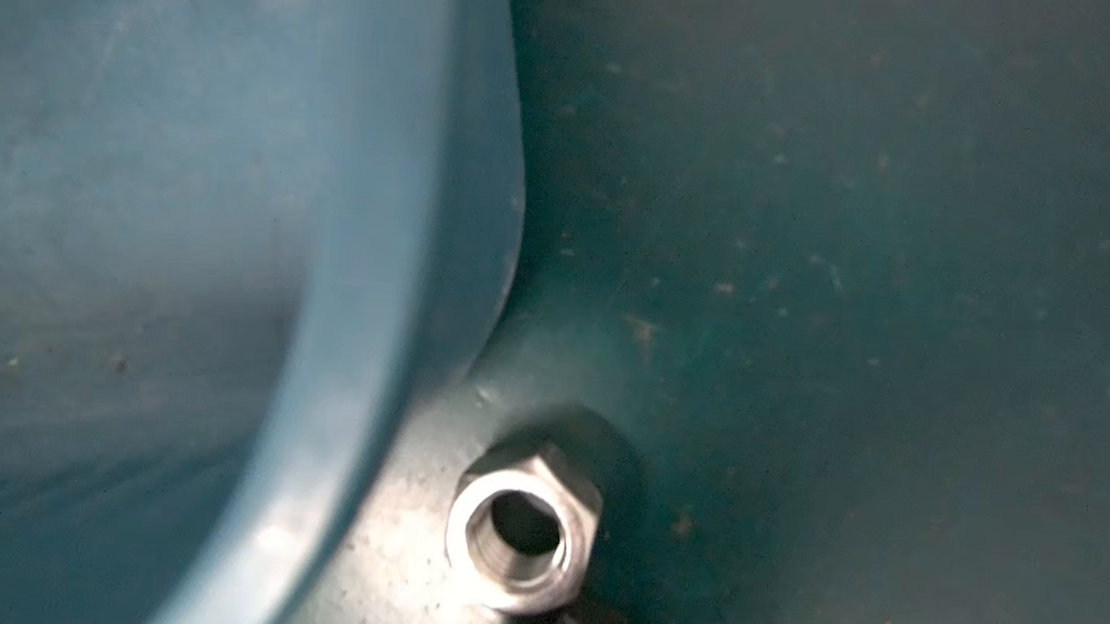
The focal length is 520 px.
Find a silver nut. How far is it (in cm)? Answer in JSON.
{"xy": [523, 583], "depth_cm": 8.8}
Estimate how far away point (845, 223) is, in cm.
8.5
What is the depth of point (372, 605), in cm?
10.7
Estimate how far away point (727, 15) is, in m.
0.084
